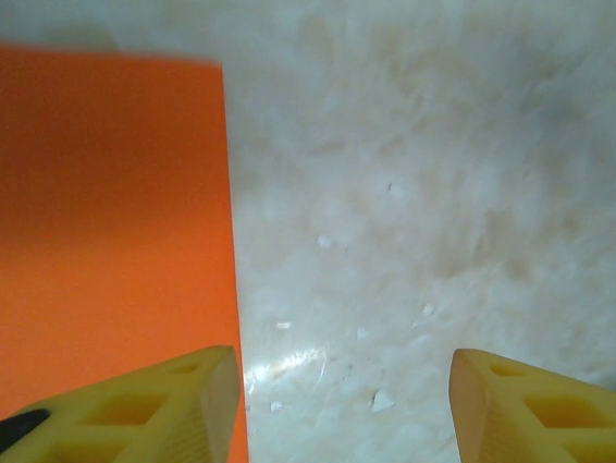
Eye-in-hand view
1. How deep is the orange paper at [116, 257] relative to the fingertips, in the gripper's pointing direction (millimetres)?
70 mm
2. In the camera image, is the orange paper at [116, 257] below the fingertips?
no
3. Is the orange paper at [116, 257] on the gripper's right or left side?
left
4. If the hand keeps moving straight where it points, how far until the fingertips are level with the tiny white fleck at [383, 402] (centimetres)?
9.7 cm
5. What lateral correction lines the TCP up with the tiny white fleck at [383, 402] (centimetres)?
2.2 cm right
